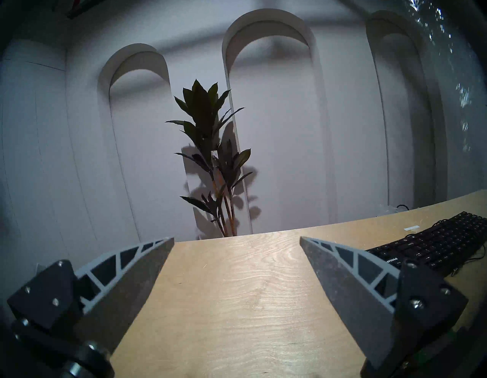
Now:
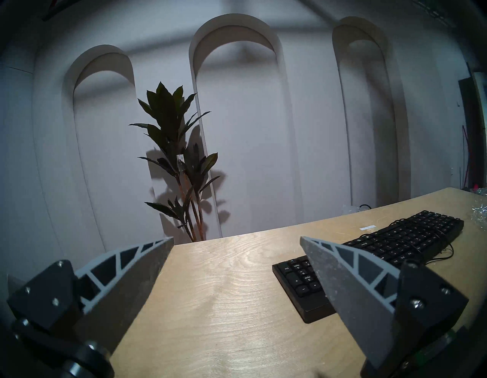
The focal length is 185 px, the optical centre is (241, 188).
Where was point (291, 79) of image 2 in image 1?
[326, 73]
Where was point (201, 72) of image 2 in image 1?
[233, 68]
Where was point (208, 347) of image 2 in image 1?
[260, 339]
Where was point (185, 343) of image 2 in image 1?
[237, 335]
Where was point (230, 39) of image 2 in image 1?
[262, 34]
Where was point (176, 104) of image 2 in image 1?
[211, 101]
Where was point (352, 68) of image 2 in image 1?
[387, 62]
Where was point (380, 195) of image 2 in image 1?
[417, 195]
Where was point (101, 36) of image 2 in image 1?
[134, 35]
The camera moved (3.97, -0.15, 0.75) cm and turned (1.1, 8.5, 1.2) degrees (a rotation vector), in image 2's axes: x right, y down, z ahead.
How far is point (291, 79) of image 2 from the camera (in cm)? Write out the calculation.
In image 1: (326, 73)
Lens distortion: too large to triangulate
Depth by eye: about 155.2 cm
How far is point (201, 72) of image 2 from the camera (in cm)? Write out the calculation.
In image 1: (233, 68)
Lens distortion: too large to triangulate
Depth by eye: about 167.1 cm
